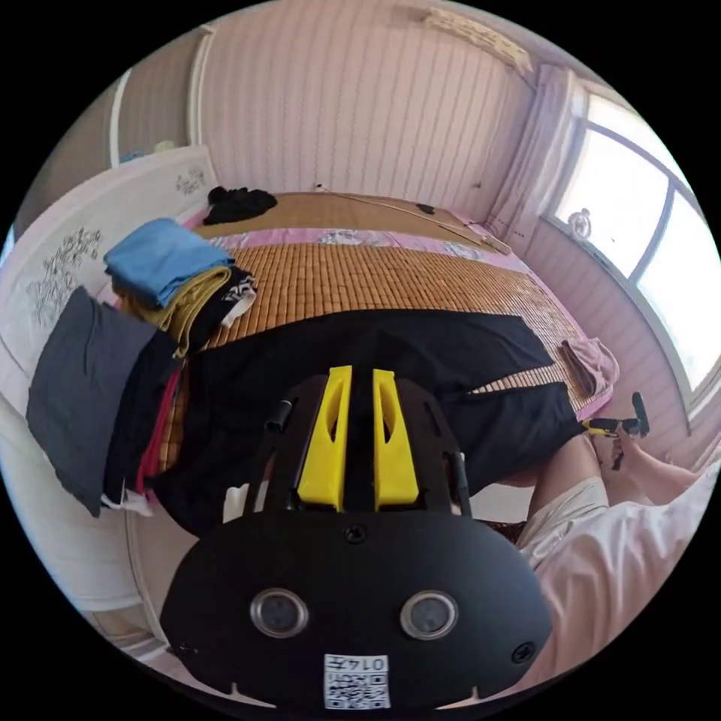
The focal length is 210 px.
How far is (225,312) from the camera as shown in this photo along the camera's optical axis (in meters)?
0.459

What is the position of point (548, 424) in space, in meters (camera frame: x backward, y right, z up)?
(-0.477, 0.556, -0.168)

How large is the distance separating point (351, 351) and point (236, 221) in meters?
1.266

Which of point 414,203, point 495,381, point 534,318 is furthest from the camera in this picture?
point 414,203

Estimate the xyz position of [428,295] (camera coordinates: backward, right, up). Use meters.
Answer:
(-0.730, 0.239, 0.268)

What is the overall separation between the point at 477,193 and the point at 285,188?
1.988 m

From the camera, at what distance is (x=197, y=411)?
1.118ft

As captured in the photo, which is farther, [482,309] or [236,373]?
[482,309]

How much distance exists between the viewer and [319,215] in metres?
1.105

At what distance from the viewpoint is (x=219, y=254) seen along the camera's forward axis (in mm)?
436

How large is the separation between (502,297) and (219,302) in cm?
111.1

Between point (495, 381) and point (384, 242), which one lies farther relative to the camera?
point (384, 242)

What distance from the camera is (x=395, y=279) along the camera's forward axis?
753mm

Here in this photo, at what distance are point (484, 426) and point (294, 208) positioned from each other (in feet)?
5.305

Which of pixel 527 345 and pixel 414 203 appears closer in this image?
pixel 527 345

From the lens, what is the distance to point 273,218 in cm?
102.9

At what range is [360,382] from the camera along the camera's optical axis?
1.440 feet

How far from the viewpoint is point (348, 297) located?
0.649 meters

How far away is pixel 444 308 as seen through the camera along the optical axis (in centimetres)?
70.7

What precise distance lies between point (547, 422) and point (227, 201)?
6.754 ft

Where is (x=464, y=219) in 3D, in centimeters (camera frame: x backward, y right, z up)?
(-163.4, 99.3, 146.0)

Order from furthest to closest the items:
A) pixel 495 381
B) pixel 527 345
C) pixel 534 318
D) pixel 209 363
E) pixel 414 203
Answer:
pixel 414 203
pixel 534 318
pixel 527 345
pixel 495 381
pixel 209 363

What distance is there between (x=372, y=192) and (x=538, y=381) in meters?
2.087
